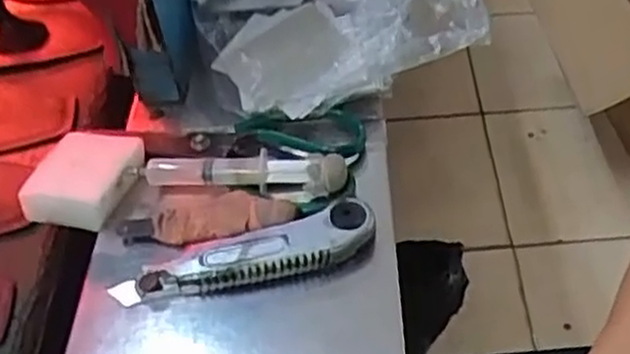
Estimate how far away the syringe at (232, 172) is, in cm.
51.3
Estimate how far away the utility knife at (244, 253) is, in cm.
47.6
